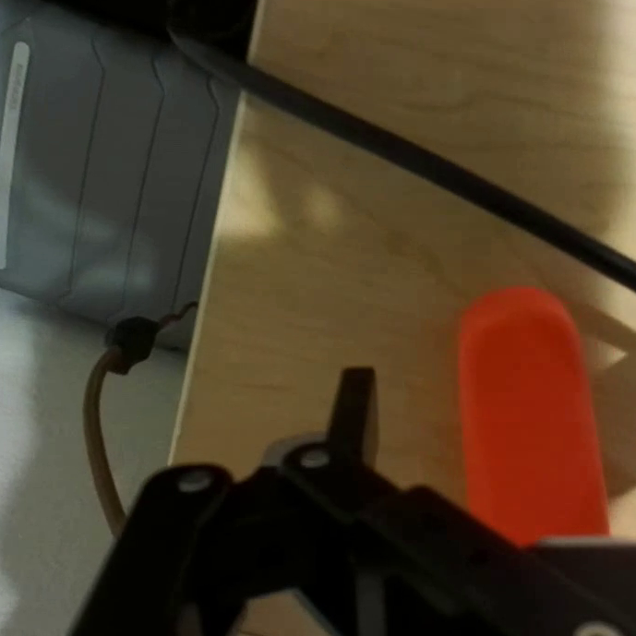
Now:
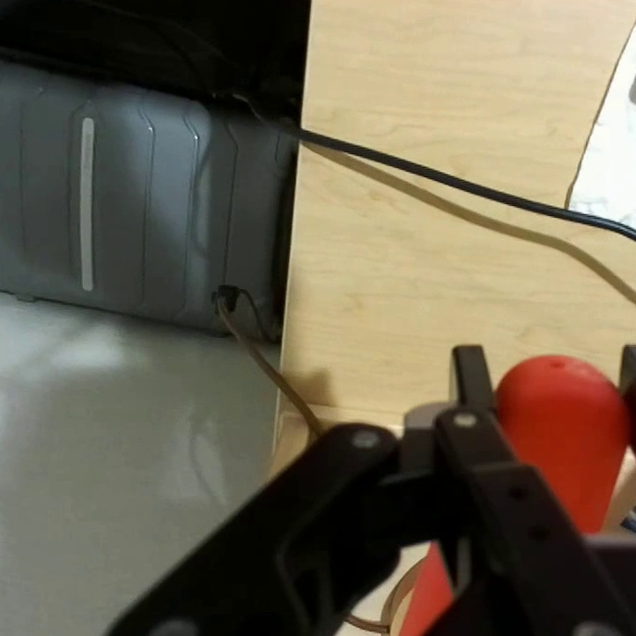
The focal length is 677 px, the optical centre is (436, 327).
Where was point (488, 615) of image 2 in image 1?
on the gripper
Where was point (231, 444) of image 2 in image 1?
hidden
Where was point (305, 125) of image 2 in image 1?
[252, 58]
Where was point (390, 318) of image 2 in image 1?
hidden
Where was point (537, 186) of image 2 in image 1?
out of view
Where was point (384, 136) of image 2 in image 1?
[442, 111]
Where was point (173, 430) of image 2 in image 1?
[79, 470]
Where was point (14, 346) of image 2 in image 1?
out of view
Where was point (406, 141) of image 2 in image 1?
[492, 132]
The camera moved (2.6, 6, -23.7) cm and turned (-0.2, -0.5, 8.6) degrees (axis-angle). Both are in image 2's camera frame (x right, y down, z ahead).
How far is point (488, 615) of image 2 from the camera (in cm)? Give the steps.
Same point in image 1: it moves with the camera, so can't triangulate
Estimated depth ≈ 8.4 cm
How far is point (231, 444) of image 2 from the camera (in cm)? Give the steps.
Same point in image 1: hidden, so can't triangulate
Estimated depth ≈ 99.2 cm
